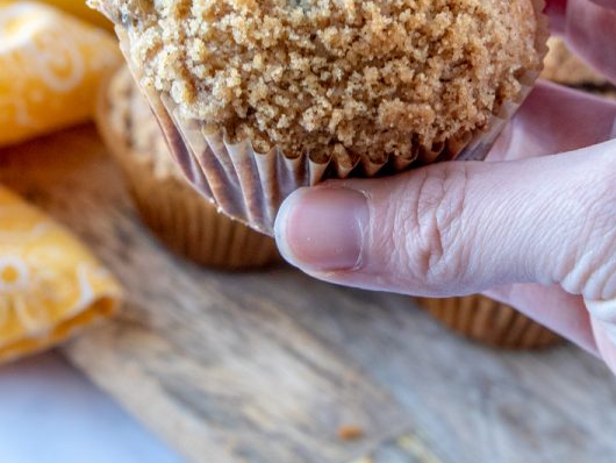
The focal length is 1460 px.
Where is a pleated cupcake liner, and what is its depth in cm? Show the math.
Pixel: (280, 171)
Opposite edges: (179, 164), (524, 98)
Apparent size = sqrt((524 - 179)^2 + (164 - 98)^2) = 351 px
True size: about 6.0 cm
Depth = focal length * true size / apparent size = 1460 * 6.0 / 351 = 25.0 cm
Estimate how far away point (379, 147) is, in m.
0.240
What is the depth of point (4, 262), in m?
0.355
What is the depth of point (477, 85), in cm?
24.3
